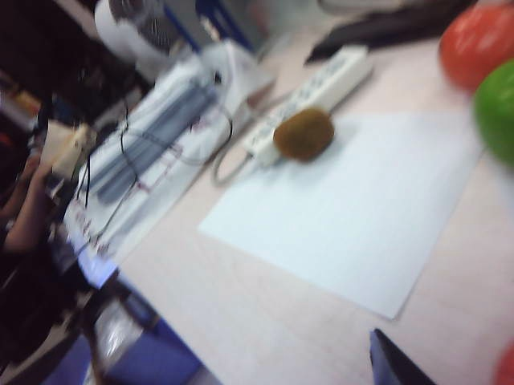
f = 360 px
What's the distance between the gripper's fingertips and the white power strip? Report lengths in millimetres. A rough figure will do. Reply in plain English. The white power strip is 429 millimetres away.
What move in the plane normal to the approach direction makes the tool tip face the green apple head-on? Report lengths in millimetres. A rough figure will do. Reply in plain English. Translate 156 millimetres right and 13 millimetres up.
